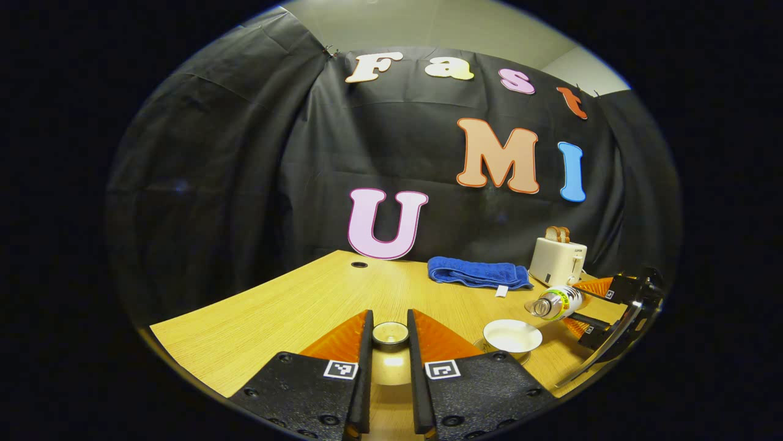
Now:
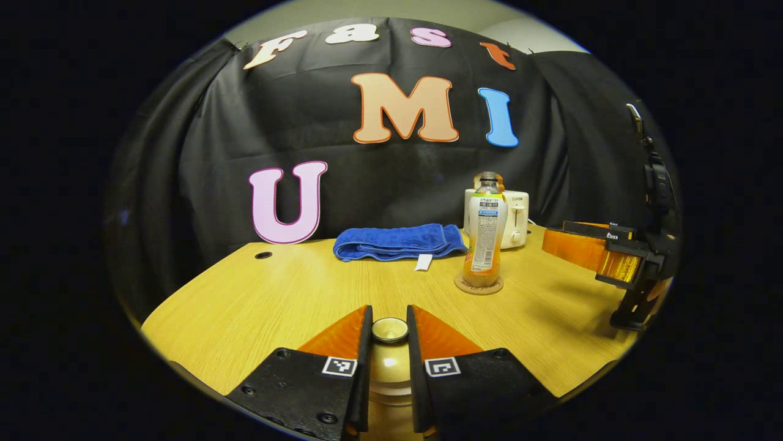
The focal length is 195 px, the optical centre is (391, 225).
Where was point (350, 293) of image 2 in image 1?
[450, 307]
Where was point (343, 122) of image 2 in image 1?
[447, 161]
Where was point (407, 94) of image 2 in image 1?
[502, 145]
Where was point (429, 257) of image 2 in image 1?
[506, 288]
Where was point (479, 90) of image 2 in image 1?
[559, 145]
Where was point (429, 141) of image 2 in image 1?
[516, 192]
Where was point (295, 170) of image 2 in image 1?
[398, 196]
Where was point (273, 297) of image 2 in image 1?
[384, 302]
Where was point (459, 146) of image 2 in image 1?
[538, 198]
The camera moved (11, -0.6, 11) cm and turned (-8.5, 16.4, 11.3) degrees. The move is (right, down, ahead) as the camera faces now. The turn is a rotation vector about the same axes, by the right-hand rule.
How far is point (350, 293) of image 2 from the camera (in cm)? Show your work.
Match in image 1: (450, 307)
Lens distortion: too large to triangulate
Estimated depth ≈ 29.8 cm
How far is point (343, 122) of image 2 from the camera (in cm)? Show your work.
Match in image 1: (447, 161)
Lens distortion: too large to triangulate
Estimated depth ≈ 54.2 cm
